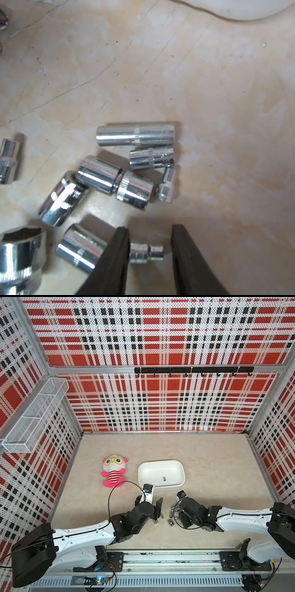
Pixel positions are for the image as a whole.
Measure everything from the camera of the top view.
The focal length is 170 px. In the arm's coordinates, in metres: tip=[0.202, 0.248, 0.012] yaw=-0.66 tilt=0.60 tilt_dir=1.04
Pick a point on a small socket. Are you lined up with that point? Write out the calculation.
Small socket: pixel (147, 251)
Going straight down, the gripper lands at: (149, 234)
Error right in the image ≈ -0.001 m
Error up in the image ≈ -0.007 m
Image right, in the arm's axes = (cos(yaw), sin(yaw)) = (cos(-0.66), sin(-0.66)) = (0.790, -0.613)
Image up, in the arm's axes = (-sin(yaw), cos(yaw)) = (0.613, 0.790)
Move = error right × image right + error up × image up = -0.001 × (0.790, -0.613) + (-0.007) × (0.613, 0.790) = (-0.005, -0.005) m
New position = tip + move = (0.202, 0.248) + (-0.005, -0.005) = (0.197, 0.243) m
Length of the move = √((-0.005)² + (-0.005)²) = 0.007 m
Lined up (within 0.02 m)? 0.007 < 0.02, so yes
